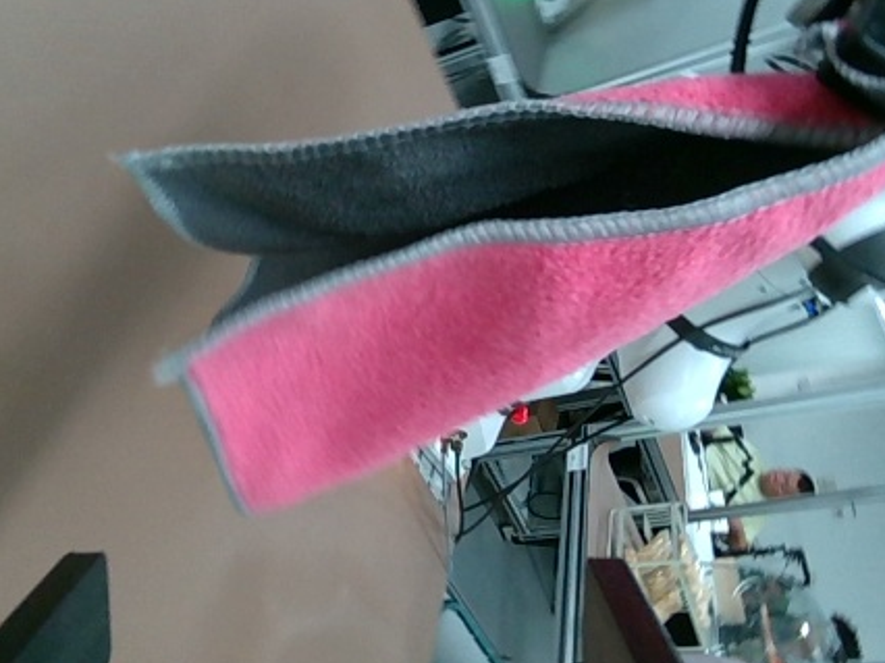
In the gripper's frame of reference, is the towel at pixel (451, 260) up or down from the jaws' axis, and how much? 0.057 m up.
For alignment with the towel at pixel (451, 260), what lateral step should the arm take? 0.026 m right.
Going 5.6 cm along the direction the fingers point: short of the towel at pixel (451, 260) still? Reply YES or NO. YES.
